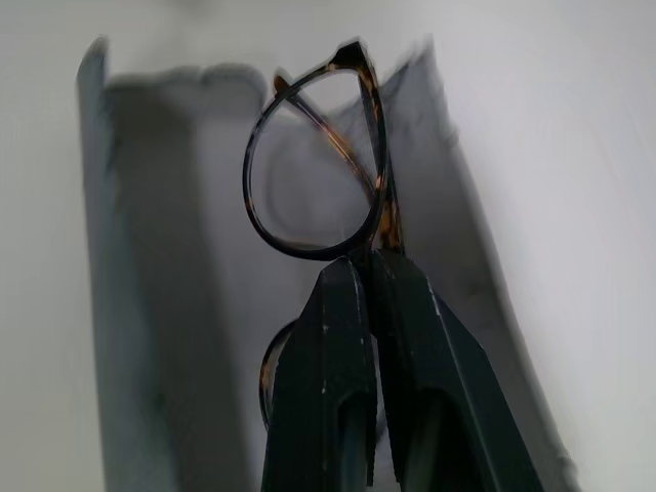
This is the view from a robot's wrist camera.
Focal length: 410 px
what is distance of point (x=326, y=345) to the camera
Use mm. 63 mm
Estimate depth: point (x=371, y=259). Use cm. 8.9 cm
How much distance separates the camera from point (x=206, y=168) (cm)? 14.4 cm
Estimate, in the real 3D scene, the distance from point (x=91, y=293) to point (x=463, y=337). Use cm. 10.2 cm
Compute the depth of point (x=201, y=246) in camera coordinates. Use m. 0.136 m
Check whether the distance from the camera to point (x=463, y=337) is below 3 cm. nope
